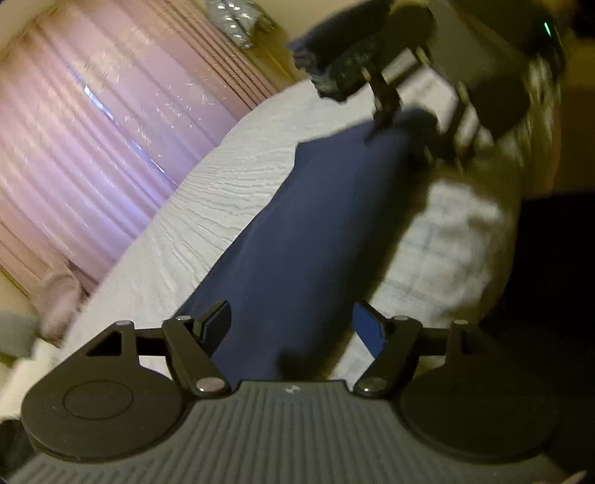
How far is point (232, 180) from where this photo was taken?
76.1 cm

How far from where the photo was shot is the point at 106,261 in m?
1.832

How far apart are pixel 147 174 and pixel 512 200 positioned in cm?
220.1

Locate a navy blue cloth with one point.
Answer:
(305,238)

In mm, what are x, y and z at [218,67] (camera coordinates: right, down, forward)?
(-648, -1436, 1894)

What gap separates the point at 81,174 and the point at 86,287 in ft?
2.984

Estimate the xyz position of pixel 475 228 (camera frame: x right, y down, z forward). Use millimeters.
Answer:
(137, -10, 180)

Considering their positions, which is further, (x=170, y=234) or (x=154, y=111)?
(x=154, y=111)

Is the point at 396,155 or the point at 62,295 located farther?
the point at 62,295

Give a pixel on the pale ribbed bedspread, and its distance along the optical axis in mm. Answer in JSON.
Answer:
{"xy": [231, 208], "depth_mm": 599}

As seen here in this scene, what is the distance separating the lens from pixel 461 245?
0.583 ft

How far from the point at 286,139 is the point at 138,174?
65.59 inches

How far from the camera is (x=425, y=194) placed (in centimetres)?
22.0

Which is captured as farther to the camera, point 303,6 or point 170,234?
point 303,6

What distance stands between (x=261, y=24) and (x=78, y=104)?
1.612m

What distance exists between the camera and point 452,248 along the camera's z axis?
0.589 ft

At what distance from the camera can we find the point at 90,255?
1754 mm

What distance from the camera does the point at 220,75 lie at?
1918mm

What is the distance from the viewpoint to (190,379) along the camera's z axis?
0.204 feet
